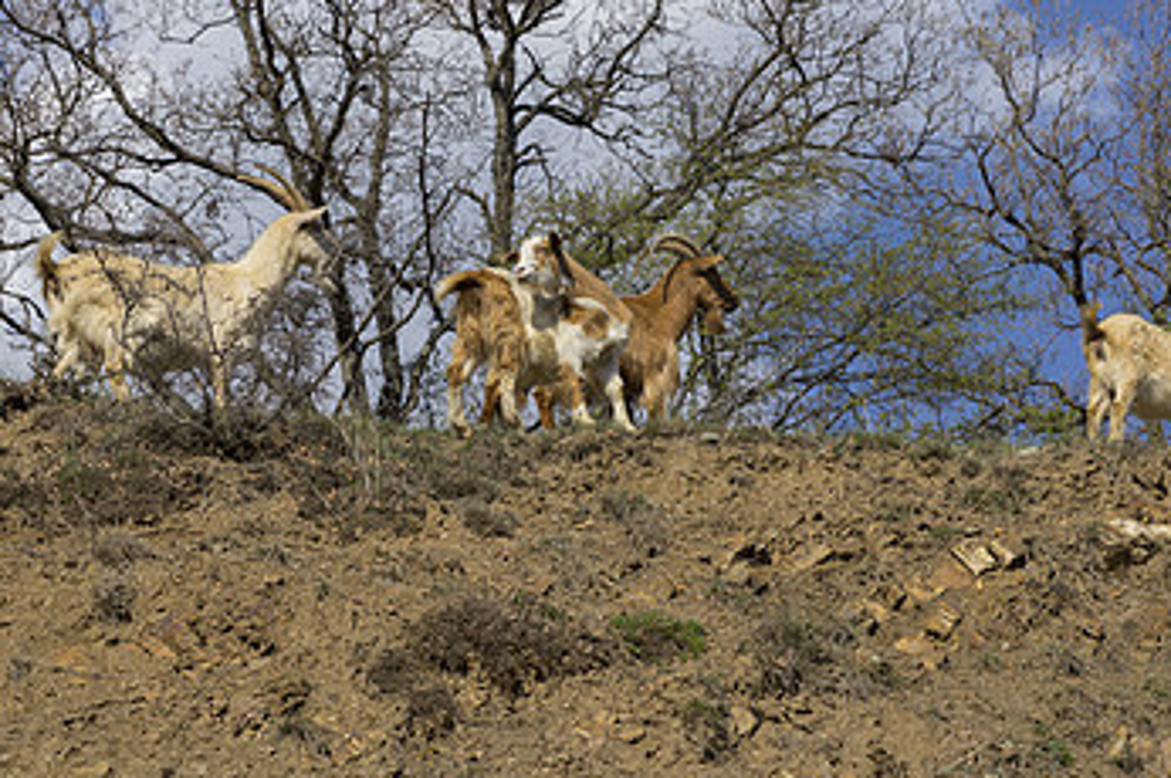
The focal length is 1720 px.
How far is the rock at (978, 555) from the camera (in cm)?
1316.4
